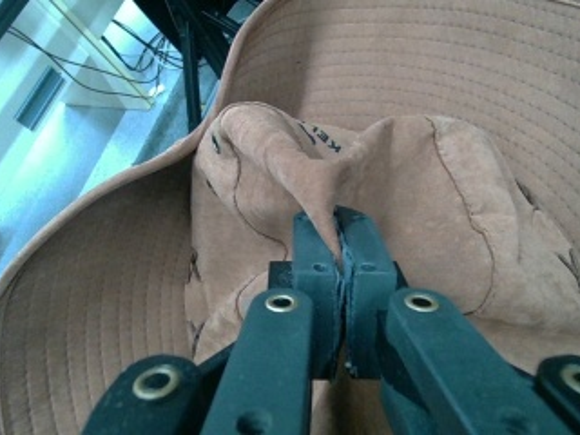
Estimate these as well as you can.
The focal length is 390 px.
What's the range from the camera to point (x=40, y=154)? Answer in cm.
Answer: 176
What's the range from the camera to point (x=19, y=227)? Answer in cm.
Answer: 161
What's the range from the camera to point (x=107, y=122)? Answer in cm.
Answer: 170
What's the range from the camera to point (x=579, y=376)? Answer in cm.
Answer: 6
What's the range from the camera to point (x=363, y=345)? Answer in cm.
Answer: 8
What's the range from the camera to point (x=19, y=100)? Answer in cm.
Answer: 121
